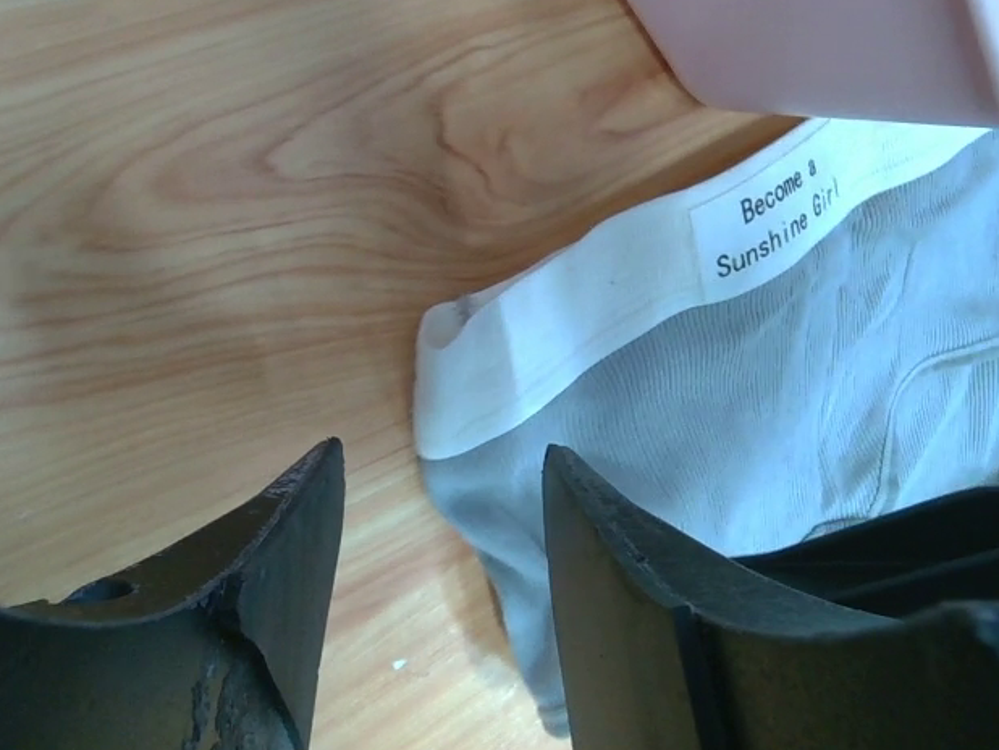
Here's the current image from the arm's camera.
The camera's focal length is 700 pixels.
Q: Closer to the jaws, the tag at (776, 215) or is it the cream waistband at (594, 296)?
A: the cream waistband
